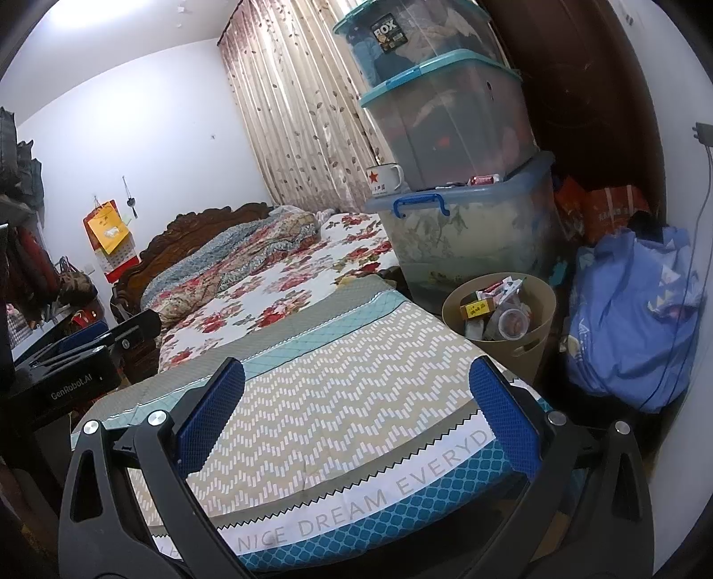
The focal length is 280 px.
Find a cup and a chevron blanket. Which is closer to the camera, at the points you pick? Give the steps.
Cup: pixel (384, 179), depth ≈ 70.9 cm
Chevron blanket: pixel (357, 435), depth ≈ 29.7 cm
Compare the depths: 29.7 < 70.9
Closer to the camera: chevron blanket
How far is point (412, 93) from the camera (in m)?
0.53
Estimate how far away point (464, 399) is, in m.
0.29
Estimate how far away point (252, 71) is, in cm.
175.9
